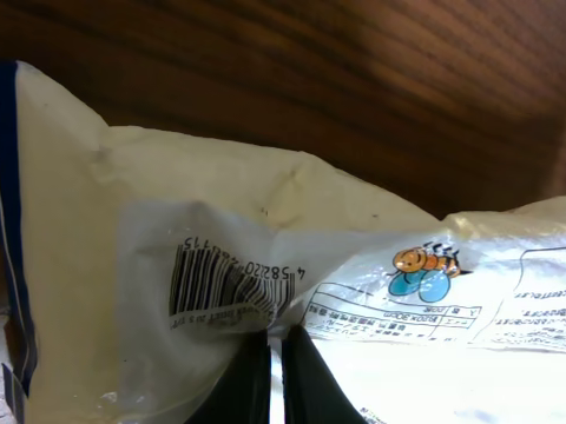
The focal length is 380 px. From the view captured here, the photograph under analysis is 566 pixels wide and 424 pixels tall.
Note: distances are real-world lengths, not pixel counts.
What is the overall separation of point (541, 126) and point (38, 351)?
0.643ft

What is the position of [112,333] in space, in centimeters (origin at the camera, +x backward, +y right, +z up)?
(-8.1, -3.7, -2.6)

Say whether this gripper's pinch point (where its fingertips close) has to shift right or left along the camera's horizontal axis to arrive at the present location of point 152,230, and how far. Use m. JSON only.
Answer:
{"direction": "left", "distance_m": 0.022}

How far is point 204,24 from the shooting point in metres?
0.080

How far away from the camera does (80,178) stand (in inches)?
2.82

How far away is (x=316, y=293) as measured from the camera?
88 mm

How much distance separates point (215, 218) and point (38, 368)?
0.052 m

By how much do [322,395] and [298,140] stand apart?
0.063 metres

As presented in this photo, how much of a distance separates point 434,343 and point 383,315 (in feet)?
0.073

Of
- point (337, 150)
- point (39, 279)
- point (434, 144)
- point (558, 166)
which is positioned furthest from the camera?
point (558, 166)

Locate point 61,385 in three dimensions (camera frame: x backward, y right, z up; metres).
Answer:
(-0.084, -0.050, -0.039)

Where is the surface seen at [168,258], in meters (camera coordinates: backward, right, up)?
(-0.077, -0.023, -0.009)

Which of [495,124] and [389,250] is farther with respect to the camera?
[495,124]

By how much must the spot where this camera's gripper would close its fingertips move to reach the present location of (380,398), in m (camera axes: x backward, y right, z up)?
(-0.020, 0.033, -0.022)

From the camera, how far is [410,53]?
11.2 centimetres

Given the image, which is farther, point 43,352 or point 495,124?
point 495,124

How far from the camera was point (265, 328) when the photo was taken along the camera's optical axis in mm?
87

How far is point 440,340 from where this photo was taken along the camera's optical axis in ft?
0.350

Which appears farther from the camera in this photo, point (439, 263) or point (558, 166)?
point (558, 166)

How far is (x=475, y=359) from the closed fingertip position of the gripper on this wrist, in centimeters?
6.5

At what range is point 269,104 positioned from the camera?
0.094 meters

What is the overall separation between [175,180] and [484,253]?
7.3 centimetres

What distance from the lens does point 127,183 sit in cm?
7.4

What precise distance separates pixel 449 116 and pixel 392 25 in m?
0.042

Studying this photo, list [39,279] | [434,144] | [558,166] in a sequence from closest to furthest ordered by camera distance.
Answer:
1. [39,279]
2. [434,144]
3. [558,166]

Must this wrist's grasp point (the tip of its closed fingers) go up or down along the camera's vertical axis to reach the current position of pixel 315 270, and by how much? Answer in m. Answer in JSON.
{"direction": "up", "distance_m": 0.021}

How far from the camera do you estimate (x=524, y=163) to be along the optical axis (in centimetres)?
16.8
